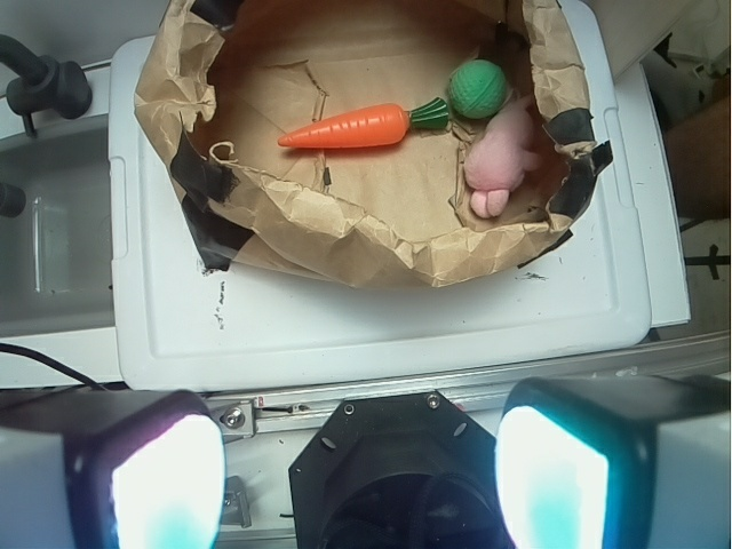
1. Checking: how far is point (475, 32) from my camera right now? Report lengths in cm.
27.4 centimetres, roughly.
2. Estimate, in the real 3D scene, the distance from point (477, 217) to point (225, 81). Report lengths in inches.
They're about 8.5 inches apart.
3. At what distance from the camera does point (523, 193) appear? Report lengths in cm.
Close to 25.6 centimetres.
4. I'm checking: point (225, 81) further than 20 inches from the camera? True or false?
false
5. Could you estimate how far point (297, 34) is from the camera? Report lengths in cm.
I'd estimate 27.7 centimetres.
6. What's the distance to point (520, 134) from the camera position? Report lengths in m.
I'd say 0.249 metres.
